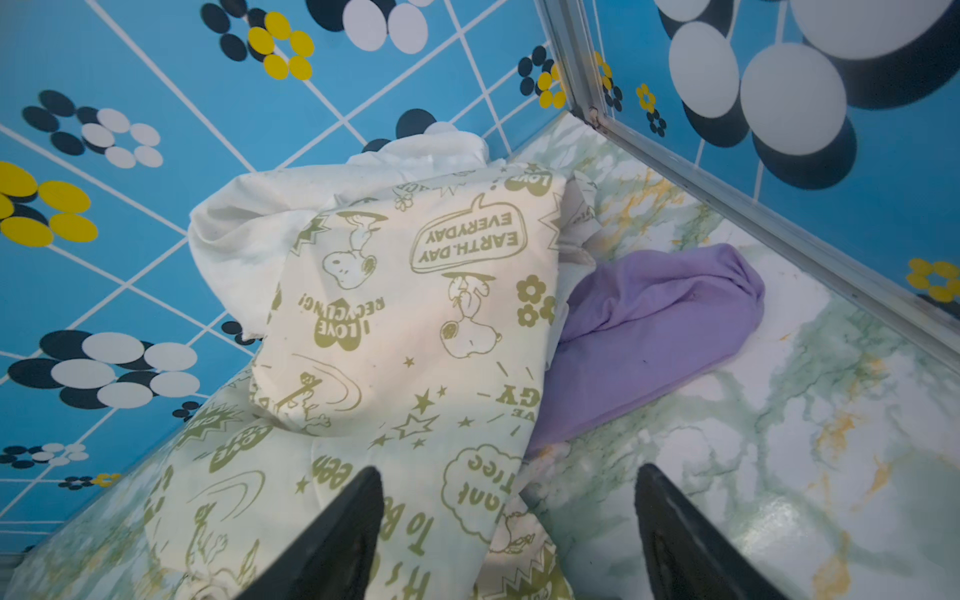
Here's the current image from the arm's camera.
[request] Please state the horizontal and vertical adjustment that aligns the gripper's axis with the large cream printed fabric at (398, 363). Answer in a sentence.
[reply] The in-plane displacement from the gripper axis to the large cream printed fabric at (398, 363) amounts to 0.060 m to the left and 0.037 m down.
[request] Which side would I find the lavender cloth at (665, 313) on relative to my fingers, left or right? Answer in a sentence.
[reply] To bring the tool in line with the lavender cloth, nudge it right.
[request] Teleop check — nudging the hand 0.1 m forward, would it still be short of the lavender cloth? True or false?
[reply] True.
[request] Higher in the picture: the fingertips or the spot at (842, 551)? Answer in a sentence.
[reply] In the picture, the fingertips appear higher than the spot at (842, 551).
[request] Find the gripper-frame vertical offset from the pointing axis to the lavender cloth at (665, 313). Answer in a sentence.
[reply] In the gripper's own frame, the vertical correction needed to align with the lavender cloth at (665, 313) is 0.027 m down.
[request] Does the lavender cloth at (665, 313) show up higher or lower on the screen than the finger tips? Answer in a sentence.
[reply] The lavender cloth at (665, 313) is higher in the photo.
